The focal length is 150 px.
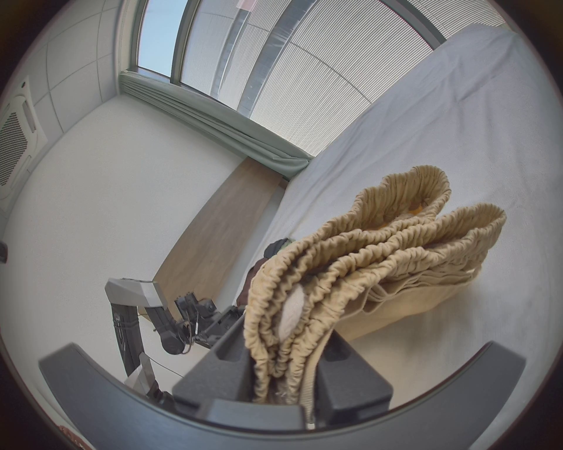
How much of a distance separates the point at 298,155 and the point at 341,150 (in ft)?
1.807

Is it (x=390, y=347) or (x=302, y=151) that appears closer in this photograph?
(x=390, y=347)

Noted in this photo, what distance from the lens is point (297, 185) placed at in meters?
1.053

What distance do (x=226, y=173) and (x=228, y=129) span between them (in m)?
0.372

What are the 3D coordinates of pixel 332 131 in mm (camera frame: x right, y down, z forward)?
(402, -717, 1014)

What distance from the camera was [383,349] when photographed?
138mm

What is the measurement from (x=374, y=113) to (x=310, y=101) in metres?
0.548

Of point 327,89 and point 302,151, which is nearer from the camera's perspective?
point 327,89

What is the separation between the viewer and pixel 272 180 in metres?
1.331

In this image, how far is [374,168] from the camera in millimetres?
374

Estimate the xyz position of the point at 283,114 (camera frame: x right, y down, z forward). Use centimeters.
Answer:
(2.9, -88.5, 105.4)

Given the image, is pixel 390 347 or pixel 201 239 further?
pixel 201 239

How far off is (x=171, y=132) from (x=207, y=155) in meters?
0.456

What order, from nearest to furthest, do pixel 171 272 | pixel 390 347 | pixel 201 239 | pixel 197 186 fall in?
pixel 390 347, pixel 171 272, pixel 201 239, pixel 197 186

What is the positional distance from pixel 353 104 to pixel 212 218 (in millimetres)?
1267

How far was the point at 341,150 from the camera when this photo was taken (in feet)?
2.269

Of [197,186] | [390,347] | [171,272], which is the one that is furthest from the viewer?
[197,186]

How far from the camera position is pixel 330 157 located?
781 millimetres

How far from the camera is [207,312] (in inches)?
12.38

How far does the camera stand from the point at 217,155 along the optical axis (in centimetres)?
122.3

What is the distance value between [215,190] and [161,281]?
2.435 feet

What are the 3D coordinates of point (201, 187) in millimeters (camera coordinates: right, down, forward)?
(-604, -295, 1071)

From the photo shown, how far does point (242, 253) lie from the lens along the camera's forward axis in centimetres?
99.9
